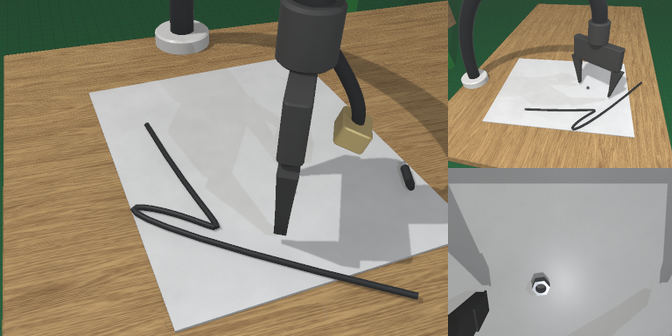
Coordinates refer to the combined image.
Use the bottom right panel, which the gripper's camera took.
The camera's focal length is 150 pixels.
Along the camera's viewing axis, the nut @ (539, 290) is 9.3 cm out.
Ranking point (643, 182) and point (529, 327) by depth, the farther comes out as point (529, 327).
From where the picture was taken, point (465, 257) is about 8.3 cm away.
